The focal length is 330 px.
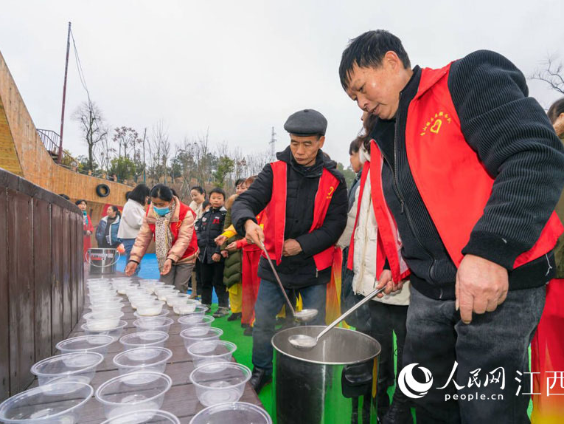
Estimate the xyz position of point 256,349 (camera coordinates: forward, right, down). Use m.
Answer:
(2.43, -0.19, 1.00)

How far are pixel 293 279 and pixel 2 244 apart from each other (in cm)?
169

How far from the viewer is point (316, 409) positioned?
4.17 feet

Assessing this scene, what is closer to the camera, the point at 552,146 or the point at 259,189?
the point at 552,146

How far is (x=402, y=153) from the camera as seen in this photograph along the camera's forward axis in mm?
1283

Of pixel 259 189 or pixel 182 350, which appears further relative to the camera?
pixel 259 189

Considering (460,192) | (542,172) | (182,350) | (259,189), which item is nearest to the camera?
(542,172)

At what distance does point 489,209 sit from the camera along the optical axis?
914mm

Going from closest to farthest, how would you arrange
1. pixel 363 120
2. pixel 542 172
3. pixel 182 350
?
pixel 542 172
pixel 182 350
pixel 363 120

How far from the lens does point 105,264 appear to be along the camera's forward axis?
4.39 m

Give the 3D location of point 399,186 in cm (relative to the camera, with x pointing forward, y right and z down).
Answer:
(130, 46, -10)

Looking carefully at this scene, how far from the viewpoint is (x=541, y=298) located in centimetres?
103

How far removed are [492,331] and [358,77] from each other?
1.03m

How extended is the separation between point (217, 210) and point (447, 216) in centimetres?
443

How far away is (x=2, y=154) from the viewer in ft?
37.2

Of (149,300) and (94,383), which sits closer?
(94,383)

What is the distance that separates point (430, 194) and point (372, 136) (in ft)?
1.48

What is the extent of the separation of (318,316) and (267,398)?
697 mm

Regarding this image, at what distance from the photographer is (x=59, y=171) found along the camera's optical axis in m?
16.9

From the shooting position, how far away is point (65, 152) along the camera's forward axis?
26703 millimetres

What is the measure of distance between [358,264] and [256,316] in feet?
2.79

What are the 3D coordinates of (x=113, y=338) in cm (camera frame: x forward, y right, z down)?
(158, -78, 59)

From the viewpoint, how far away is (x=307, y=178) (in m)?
2.50
